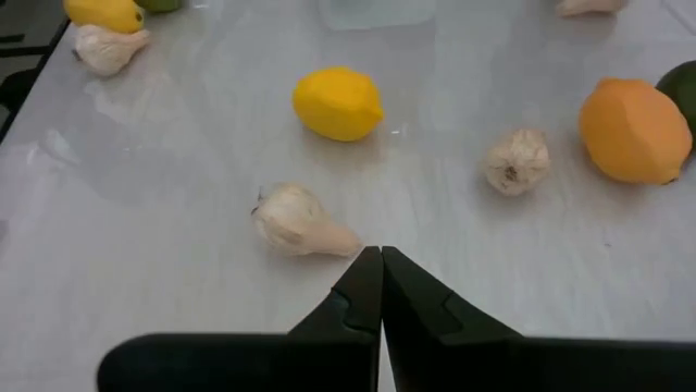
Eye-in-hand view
Which side of the photo, bottom or top, should a crop start from so that the lemon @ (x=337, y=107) disappears before the garlic bulb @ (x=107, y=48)?
[A] bottom
[B] top
Answer:
A
Would the garlic bulb survive a crop that discards the right half of the image?
[A] yes
[B] no
Answer:
A
To shift a zoomed-in viewing window from the lemon over to the garlic bulb, would the window move left or right?
[A] left
[B] right
Answer:
A
